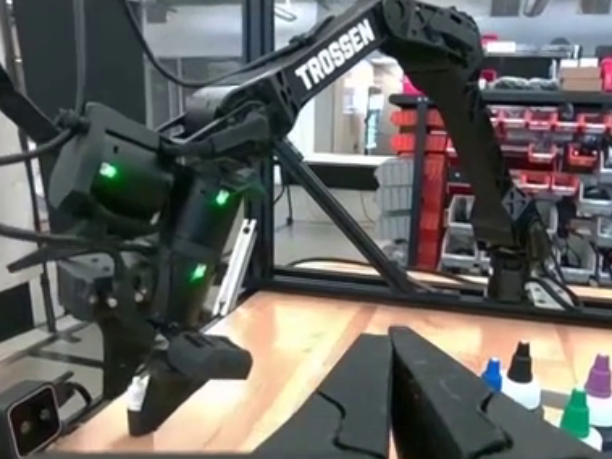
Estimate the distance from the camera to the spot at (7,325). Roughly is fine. 239 centimetres.
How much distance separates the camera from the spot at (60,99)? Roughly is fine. 262 centimetres.
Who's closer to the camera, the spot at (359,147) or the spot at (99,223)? The spot at (99,223).
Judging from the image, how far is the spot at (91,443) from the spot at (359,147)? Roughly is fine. 412 centimetres.
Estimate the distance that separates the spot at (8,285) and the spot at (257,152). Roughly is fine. 236 centimetres.
